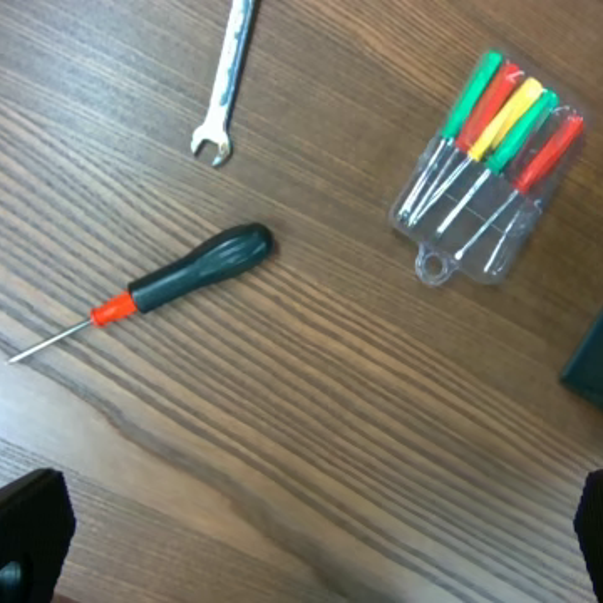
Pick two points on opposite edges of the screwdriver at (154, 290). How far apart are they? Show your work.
Real size ≈ 14.9 cm
Opposite edges: (11, 362), (270, 233)
Apparent size = sqrt((270 - 11)^2 + (362 - 233)^2) = 289 px
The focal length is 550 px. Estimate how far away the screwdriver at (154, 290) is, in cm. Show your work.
Depth = focal length * real size / apparent size = 550 * 14.9 / 289 = 28.4 cm
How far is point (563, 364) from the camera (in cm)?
31.9
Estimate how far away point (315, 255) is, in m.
0.294
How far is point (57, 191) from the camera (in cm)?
27.4
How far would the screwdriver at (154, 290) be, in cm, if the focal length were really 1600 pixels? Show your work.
Depth = focal length * real size / apparent size = 1600 * 14.9 / 289 = 82.5 cm
